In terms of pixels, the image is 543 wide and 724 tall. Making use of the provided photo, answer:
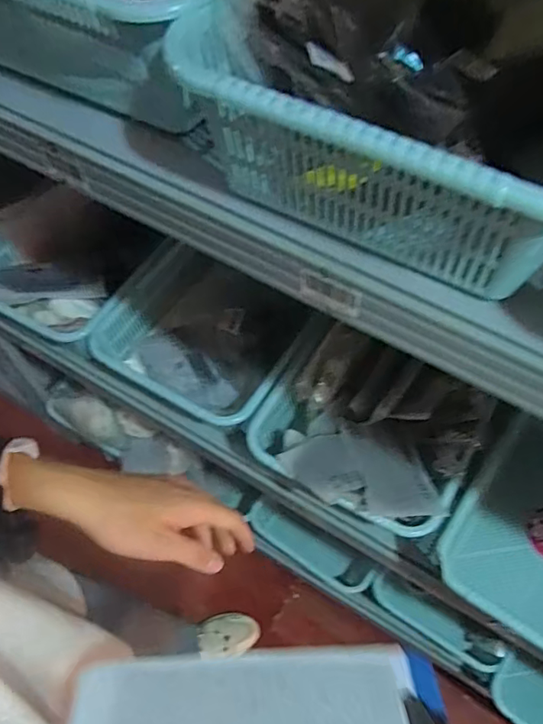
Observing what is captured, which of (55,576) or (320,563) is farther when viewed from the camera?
(320,563)

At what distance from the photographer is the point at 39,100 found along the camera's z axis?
55.9 centimetres

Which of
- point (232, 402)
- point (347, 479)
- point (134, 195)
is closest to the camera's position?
point (134, 195)

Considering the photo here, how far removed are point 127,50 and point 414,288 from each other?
0.936 feet

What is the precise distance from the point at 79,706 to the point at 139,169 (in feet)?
1.541

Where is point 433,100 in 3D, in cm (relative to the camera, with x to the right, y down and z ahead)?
(13.1, -20.3, 48.3)

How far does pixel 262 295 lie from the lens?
3.366 feet

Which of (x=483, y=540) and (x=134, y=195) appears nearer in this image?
(x=134, y=195)

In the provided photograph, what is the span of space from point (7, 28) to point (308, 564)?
1052 millimetres

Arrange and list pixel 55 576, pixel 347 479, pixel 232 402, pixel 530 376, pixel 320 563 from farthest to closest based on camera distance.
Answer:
pixel 320 563 > pixel 232 402 > pixel 347 479 > pixel 55 576 > pixel 530 376

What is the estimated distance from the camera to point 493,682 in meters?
1.041

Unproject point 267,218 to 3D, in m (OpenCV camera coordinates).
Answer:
(-0.003, -0.110, 0.471)

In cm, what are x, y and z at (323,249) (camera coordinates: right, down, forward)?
(4.1, -8.2, 45.1)

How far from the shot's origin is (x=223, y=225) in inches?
18.90

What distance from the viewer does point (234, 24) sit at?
16.92 inches

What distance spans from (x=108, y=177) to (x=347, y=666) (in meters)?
0.490

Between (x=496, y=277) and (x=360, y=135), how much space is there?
0.458 ft

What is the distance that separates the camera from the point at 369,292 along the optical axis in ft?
1.421

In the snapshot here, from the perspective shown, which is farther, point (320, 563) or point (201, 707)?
point (320, 563)

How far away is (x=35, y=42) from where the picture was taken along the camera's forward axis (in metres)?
0.513

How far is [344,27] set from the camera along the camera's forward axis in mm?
488

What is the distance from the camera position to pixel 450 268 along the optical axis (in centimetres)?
41.2

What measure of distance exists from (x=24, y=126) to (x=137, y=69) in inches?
5.33
